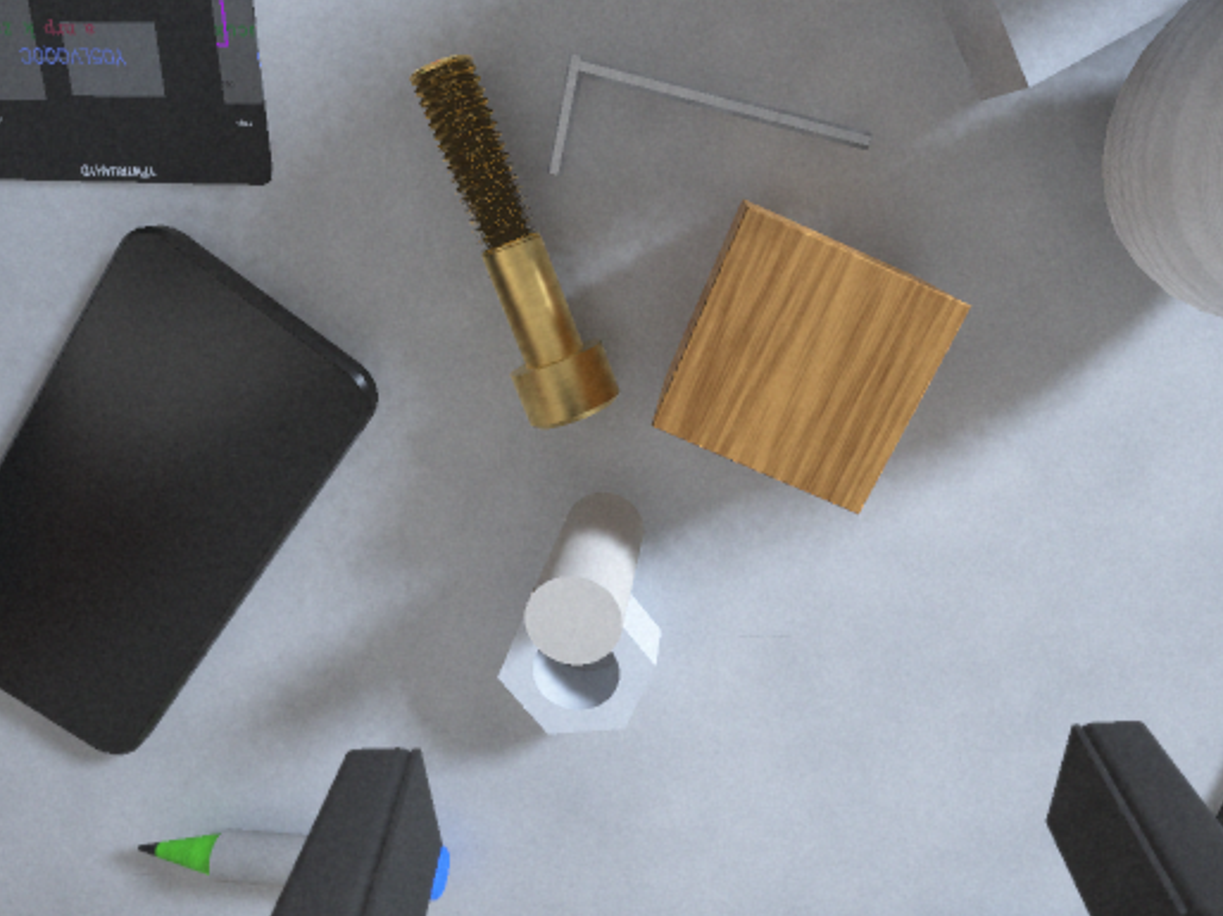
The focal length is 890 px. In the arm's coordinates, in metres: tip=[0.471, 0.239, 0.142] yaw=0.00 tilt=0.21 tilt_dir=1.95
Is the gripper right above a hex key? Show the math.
Hex key: at (684, 96)
Going straight down, the gripper lands at: (735, 470)
Gap right in the image ≈ -0.011 m
Gap up in the image ≈ 0.096 m
Image right, in the arm's axes = (cos(yaw), sin(yaw)) = (cos(0.00), sin(0.00)) = (1.000, 0.000)
Image up, in the arm's axes = (-sin(yaw), cos(yaw)) = (0.000, 1.000)
Move = gap right × image right + gap up × image up = -0.011 × (1.000, 0.000) + 0.096 × (0.000, 1.000) = (-0.011, 0.096) m
Target = tip + move = (0.471, 0.239) + (-0.011, 0.096) = (0.460, 0.335) m
Length of the move = √((-0.011)² + 0.096²) = 0.097 m
Lined up (within 0.02 m)? 0.097 ≥ 0.02, so no
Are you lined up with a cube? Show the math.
Cube: at (805, 358)
Going straight down, the gripper lands at: (735, 470)
Gap right in the image ≈ 0.015 m
Gap up in the image ≈ 0.041 m
Image right, in the arm's axes = (cos(yaw), sin(yaw)) = (cos(0.00), sin(0.00)) = (1.000, 0.000)
Image up, in the arm's axes = (-sin(yaw), cos(yaw)) = (0.000, 1.000)
Move = gap right × image right + gap up × image up = 0.015 × (1.000, 0.000) + 0.041 × (0.000, 1.000) = (0.015, 0.041) m
Target = tip + move = (0.471, 0.239) + (0.015, 0.041) = (0.486, 0.280) m
Length of the move = √(0.015² + 0.041²) = 0.044 m
Lined up (within 0.02 m)? 0.044 ≥ 0.02, so no
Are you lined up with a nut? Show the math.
Nut: at (584, 691)
Going straight down, the gripper lands at: (735, 470)
Gap right in the image ≈ -0.044 m
Gap up in the image ≈ -0.063 m
Image right, in the arm's axes = (cos(yaw), sin(yaw)) = (cos(0.00), sin(0.00)) = (1.000, 0.000)
Image up, in the arm's axes = (-sin(yaw), cos(yaw)) = (0.000, 1.000)
Move = gap right × image right + gap up × image up = -0.044 × (1.000, 0.000) + (-0.063) × (0.000, 1.000) = (-0.044, -0.063) m
Target = tip + move = (0.471, 0.239) + (-0.044, -0.063) = (0.427, 0.176) m
Length of the move = √((-0.044)² + (-0.063)²) = 0.077 m
Lined up (within 0.02 m)? 0.077 ≥ 0.02, so no
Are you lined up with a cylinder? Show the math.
Cylinder: at (586, 581)
Going straight down, the gripper lands at: (735, 470)
Gap right in the image ≈ -0.033 m
Gap up in the image ≈ -0.007 m
Image right, in the arm's axes = (cos(yaw), sin(yaw)) = (cos(0.00), sin(0.00)) = (1.000, 0.000)
Image up, in the arm's axes = (-sin(yaw), cos(yaw)) = (0.000, 1.000)
Move = gap right × image right + gap up × image up = -0.033 × (1.000, 0.000) + (-0.007) × (0.000, 1.000) = (-0.033, -0.007) m
Target = tip + move = (0.471, 0.239) + (-0.033, -0.007) = (0.438, 0.232) m
Length of the move = √((-0.033)² + (-0.007)²) = 0.034 m
Lined up (within 0.02 m)? 0.034 ≥ 0.02, so no
